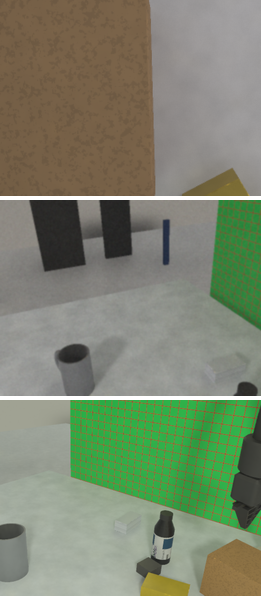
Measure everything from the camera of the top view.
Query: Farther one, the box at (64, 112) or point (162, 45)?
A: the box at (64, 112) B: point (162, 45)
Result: B
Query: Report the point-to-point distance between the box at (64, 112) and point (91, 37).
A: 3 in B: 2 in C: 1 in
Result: B
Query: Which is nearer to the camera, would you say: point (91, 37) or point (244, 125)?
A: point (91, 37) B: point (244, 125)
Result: A
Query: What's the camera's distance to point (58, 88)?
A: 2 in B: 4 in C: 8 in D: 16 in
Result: C
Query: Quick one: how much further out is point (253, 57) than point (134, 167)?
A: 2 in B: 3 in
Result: B
